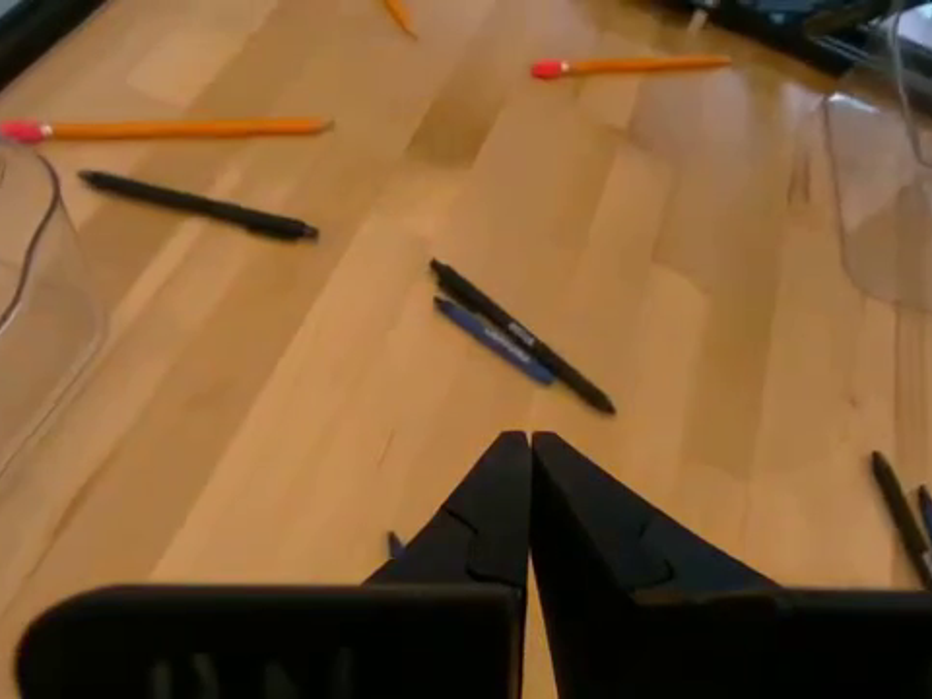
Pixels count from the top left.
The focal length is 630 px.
Which way should the wrist shift in the image, left or right, to go from hovering above the orange pencil @ (30, 133) to hovering above the black pen @ (266, 224)? Format: JSON
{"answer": "right"}

If this shot were displayed unmirrored, unlike a selfie preview, is the orange pencil @ (30, 133) on the right or left of the black pen @ (266, 224)? Format: JSON
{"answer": "left"}

